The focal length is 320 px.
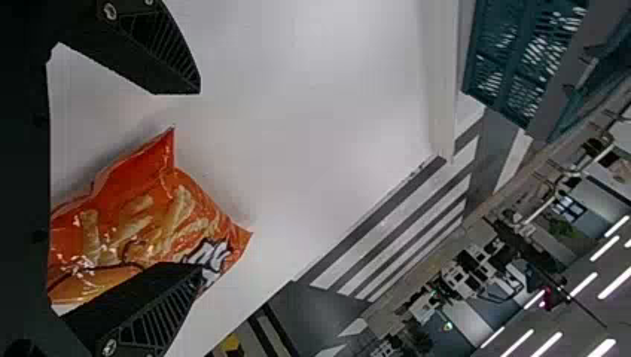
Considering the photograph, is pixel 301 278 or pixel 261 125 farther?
pixel 301 278

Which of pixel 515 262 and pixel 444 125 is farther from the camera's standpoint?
pixel 515 262

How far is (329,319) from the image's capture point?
15.872 feet

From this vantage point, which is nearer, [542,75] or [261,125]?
[261,125]

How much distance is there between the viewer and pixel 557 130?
45.1 cm

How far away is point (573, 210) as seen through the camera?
1282.9 centimetres

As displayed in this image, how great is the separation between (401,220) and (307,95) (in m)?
3.439

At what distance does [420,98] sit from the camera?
48.9 cm

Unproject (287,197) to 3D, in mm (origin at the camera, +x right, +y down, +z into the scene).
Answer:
(-46, 28, 452)

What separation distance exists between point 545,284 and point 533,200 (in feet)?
16.105

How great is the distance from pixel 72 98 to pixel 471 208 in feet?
20.411

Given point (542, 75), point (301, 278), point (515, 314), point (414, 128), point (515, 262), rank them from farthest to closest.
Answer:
point (515, 314) → point (515, 262) → point (301, 278) → point (414, 128) → point (542, 75)

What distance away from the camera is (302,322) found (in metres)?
4.011

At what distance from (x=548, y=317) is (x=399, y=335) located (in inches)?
249.09

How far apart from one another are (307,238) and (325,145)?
0.219 m

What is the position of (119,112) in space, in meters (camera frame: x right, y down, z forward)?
(-0.150, -0.049, 0.240)

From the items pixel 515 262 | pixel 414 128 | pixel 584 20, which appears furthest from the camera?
pixel 515 262

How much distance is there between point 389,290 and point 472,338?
897.3 cm

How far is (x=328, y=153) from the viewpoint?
44.1 cm

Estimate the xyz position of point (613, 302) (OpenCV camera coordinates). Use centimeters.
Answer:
(563.1, 241.8, 617.2)

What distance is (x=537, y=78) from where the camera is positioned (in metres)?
0.436

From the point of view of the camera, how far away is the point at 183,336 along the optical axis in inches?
21.29

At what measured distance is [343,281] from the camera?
387.5cm
